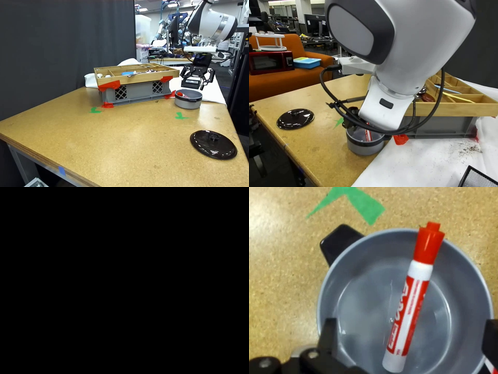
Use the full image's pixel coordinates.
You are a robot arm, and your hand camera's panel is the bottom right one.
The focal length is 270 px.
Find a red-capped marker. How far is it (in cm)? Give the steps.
Location: (413, 297)
Endpoints: (389, 371), (434, 223)
Apparent span = sqrt((434 - 389)**2 + (371 - 223)**2) = 155 px
Real span ~ 11.9 cm
Distance = focal length * real span / apparent span = 270 * 11.9 / 155 = 20.7 cm
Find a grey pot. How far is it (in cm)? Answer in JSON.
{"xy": [470, 309], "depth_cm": 22.2}
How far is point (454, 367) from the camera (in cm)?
20.8
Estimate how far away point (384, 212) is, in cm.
26.3
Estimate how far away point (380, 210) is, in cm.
26.3
